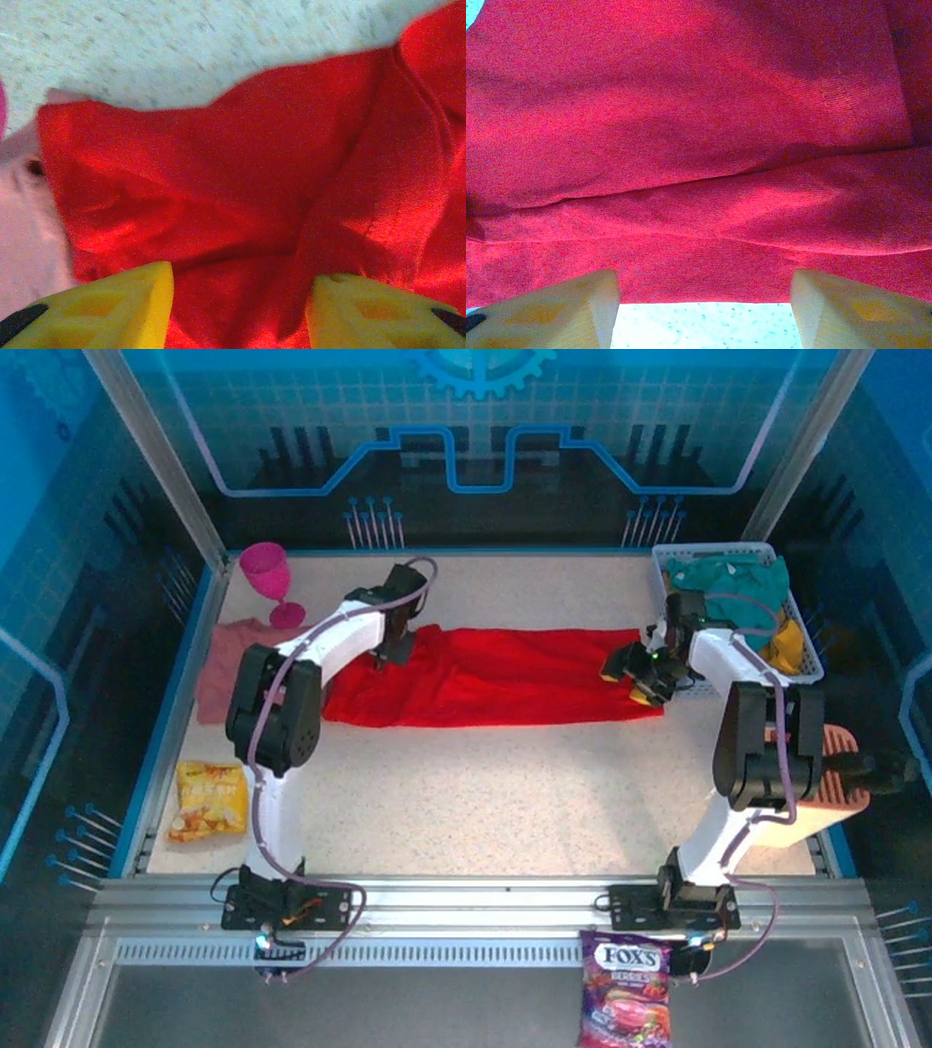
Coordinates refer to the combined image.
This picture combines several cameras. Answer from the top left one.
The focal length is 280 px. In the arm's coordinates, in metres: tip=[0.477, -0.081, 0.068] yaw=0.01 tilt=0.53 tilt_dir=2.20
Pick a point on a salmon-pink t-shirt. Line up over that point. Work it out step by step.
Salmon-pink t-shirt: pixel (25, 239)
Spot straight below the gripper: (264, 245)
Error right in the image ≈ -0.147 m
Error up in the image ≈ -0.010 m (measured in the arm's xy plane; from this camera angle, the point appears above the landing spot)
Image right, in the arm's axes = (cos(yaw), sin(yaw)) = (cos(0.01), sin(0.01)) = (1.000, 0.010)
Image up, in the arm's axes = (-sin(yaw), cos(yaw)) = (-0.010, 1.000)
Move = error right × image right + error up × image up = -0.147 × (1.000, 0.010) + (-0.010) × (-0.010, 1.000) = (-0.147, -0.011) m
Target = tip + move = (0.477, -0.081) + (-0.147, -0.011) = (0.330, -0.092) m
Length of the move = √((-0.147)² + (-0.011)²) = 0.147 m
Lined up before the move (within 0.02 m)? 0.147 ≥ 0.02, so no
